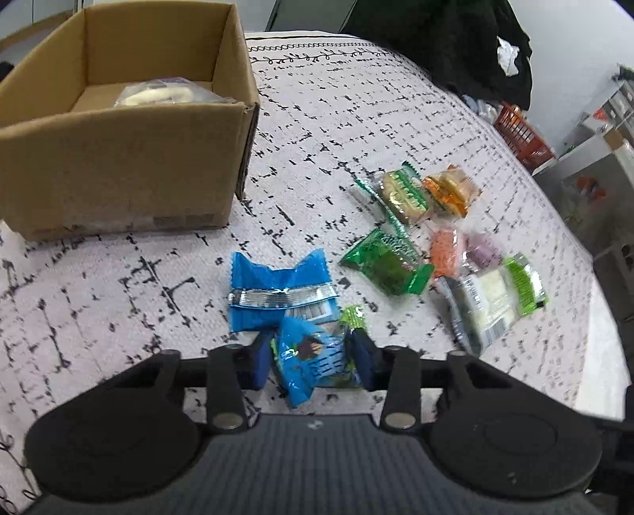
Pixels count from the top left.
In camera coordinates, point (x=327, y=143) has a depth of two hundred fifty-seven millimetres.
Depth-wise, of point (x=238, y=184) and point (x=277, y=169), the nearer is point (x=238, y=184).
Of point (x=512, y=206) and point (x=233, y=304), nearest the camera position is point (x=233, y=304).
